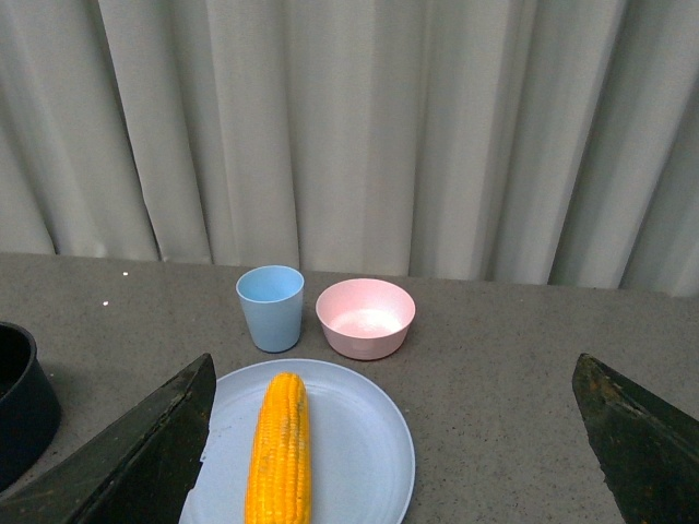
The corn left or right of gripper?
left
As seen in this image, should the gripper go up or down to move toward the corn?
down
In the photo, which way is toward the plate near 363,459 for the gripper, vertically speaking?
down
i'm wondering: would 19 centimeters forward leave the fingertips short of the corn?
no
